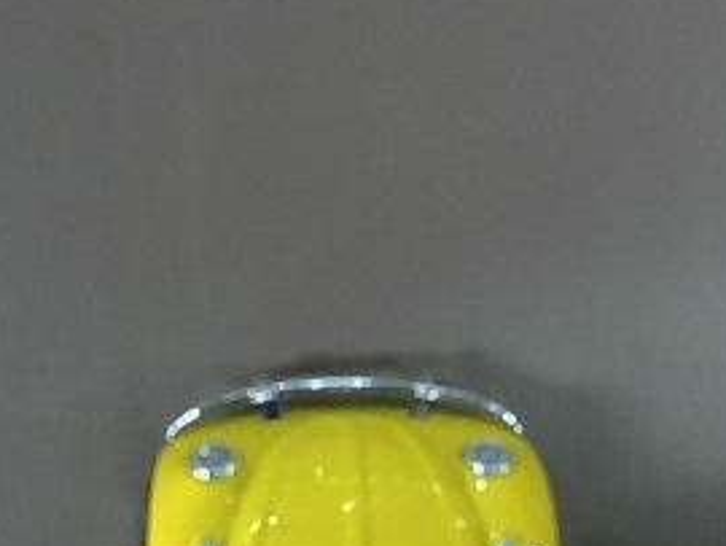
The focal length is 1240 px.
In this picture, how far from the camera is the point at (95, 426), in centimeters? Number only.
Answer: 15
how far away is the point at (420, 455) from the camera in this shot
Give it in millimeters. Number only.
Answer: 137
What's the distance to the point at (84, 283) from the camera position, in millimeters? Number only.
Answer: 149
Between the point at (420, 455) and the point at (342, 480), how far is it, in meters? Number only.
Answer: 0.01
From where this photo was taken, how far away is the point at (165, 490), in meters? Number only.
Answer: 0.14
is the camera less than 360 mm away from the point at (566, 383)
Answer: Yes.
